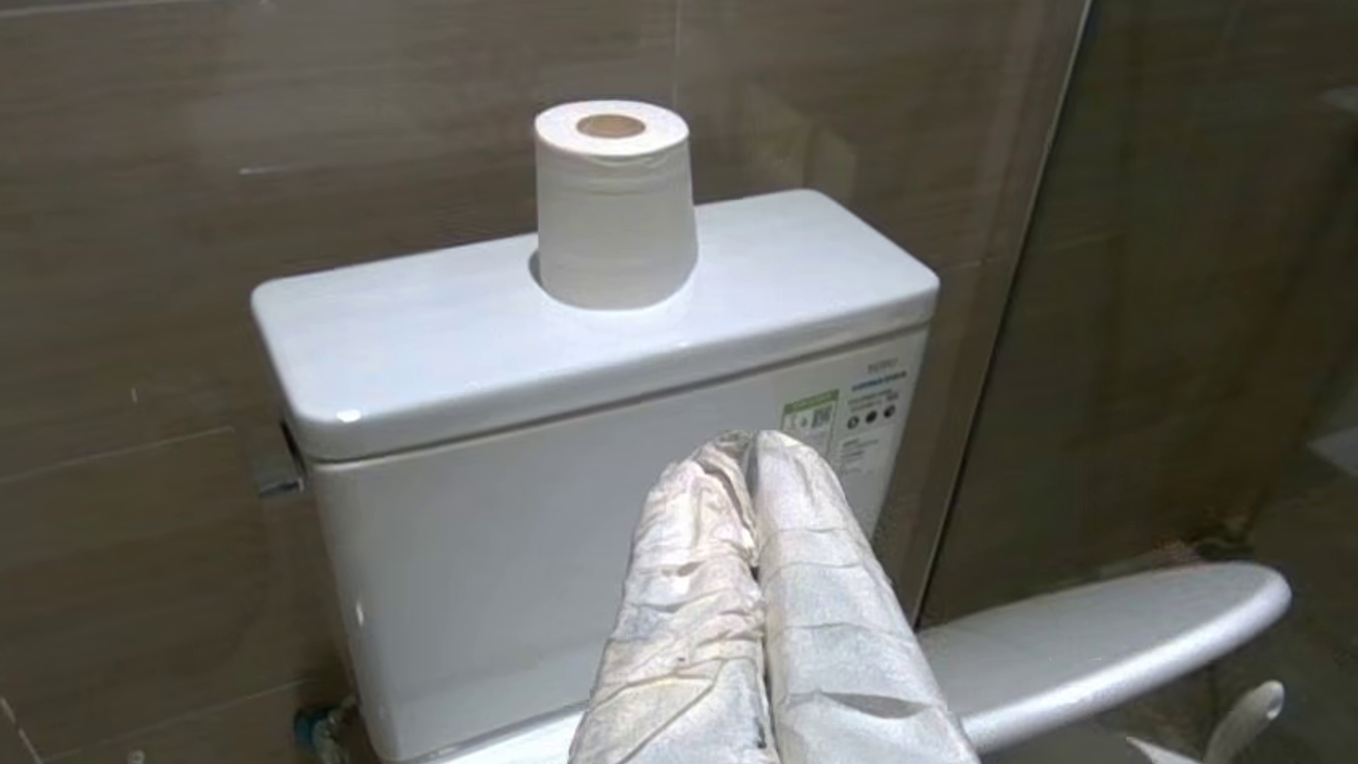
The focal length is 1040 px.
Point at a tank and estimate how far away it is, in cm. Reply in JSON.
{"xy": [494, 409], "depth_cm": 57.6}
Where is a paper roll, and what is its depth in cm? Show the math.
Pixel: (615, 258)
Edges: (614, 101), (617, 307)
Apparent size = sqrt((617 - 614)**2 + (307 - 101)**2) = 206 px
Physical size ~ 11.8 cm
Distance from the camera = focal length * physical size / apparent size = 1040 * 11.8 / 206 = 59.6 cm
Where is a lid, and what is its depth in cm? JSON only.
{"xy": [430, 354], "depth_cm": 58.6}
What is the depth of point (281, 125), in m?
0.66
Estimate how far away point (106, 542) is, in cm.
81.1
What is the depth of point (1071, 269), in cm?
104.0
